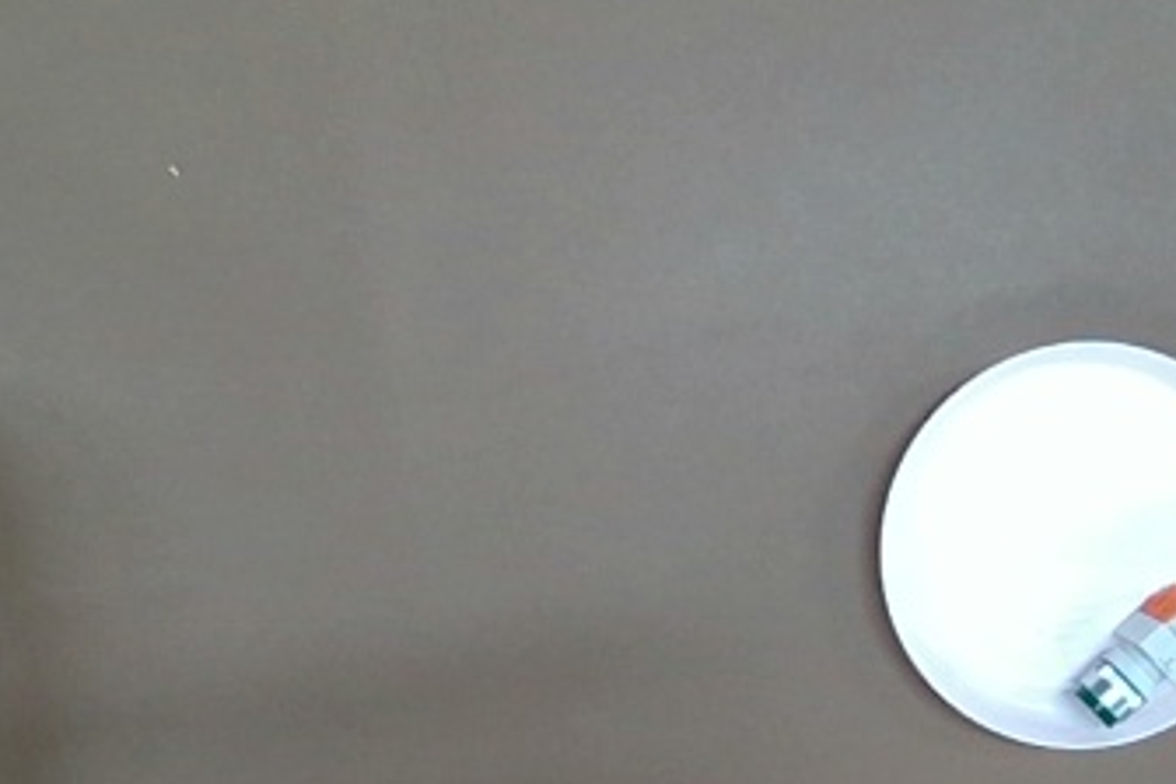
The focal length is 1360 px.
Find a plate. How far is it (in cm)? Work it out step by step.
Pixel: (1090, 477)
Edge pixels: (1083, 344), (1083, 747)
Apparent size = 747 - 344 = 403 px
Physical size: about 18.3 cm
Depth = focal length * physical size / apparent size = 1360 * 18.3 / 403 = 61.8 cm
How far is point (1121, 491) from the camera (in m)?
0.615
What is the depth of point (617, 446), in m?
0.620
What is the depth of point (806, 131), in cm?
60.1
